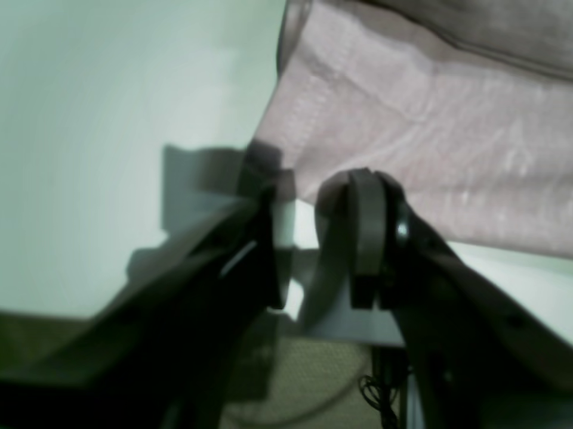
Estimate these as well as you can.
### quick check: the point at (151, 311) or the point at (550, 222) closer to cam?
the point at (151, 311)

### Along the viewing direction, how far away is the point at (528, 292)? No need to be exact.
14cm

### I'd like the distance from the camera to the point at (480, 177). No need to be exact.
12cm

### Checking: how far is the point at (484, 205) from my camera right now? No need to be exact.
13cm

